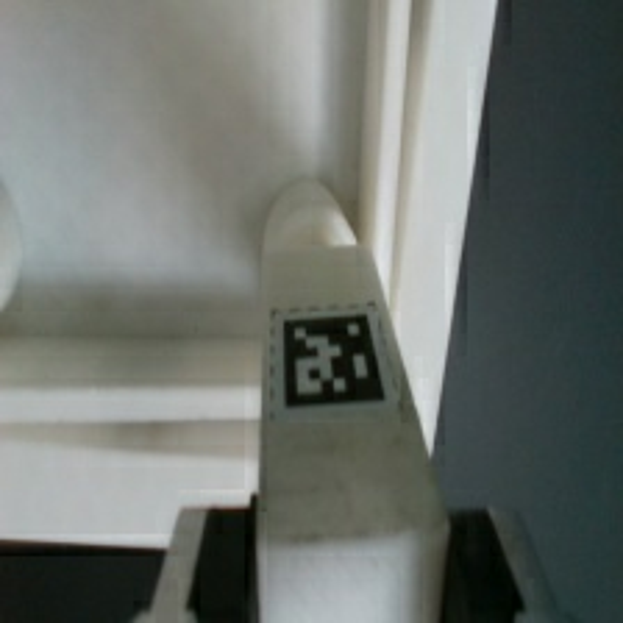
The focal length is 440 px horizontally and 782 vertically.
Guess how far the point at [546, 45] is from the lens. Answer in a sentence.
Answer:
I'd say 169 mm.
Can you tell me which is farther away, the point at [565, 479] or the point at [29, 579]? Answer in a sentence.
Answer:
The point at [565, 479] sits farther back.
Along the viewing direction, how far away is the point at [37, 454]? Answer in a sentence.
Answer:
The point at [37, 454] sits about 136 mm away.
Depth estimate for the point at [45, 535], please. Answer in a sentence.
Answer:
It's roughly 141 mm from the lens.
